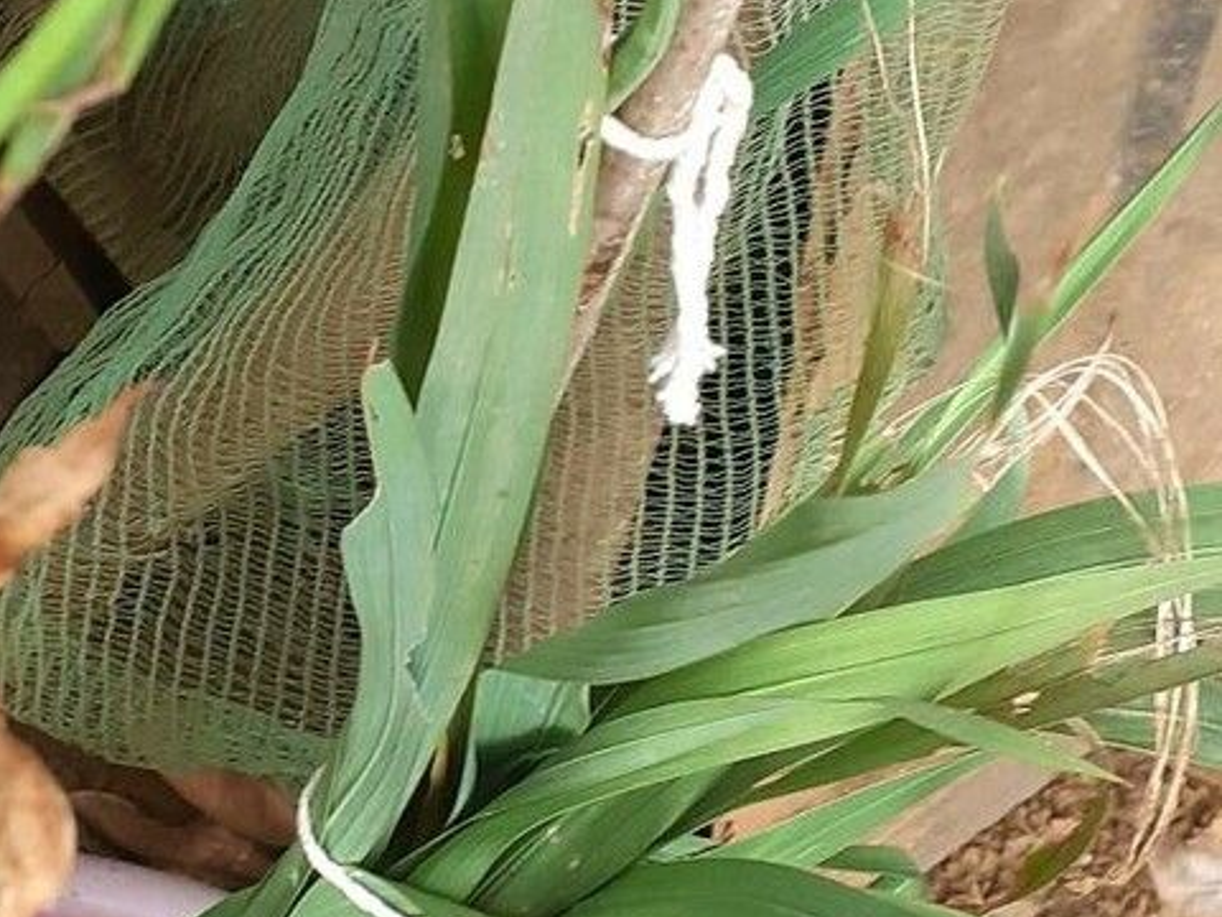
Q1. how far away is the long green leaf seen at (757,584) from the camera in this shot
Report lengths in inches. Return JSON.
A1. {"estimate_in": 26.4}

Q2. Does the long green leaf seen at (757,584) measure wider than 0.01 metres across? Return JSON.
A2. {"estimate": true}

